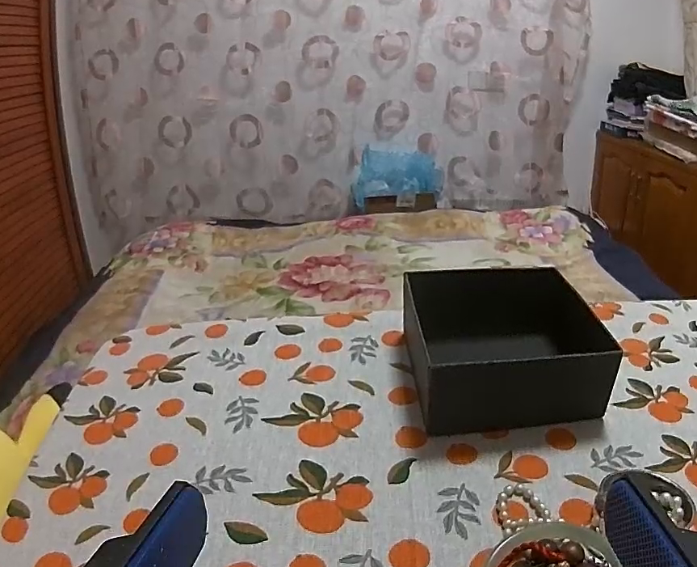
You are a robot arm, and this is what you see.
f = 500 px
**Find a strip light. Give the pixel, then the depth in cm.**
No strip light in view, so I can't say.

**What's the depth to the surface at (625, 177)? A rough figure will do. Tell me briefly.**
I'd say 197 cm.

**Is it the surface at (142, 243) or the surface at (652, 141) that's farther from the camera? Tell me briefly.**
The surface at (652, 141), it's more distant.

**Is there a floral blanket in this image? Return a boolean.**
True

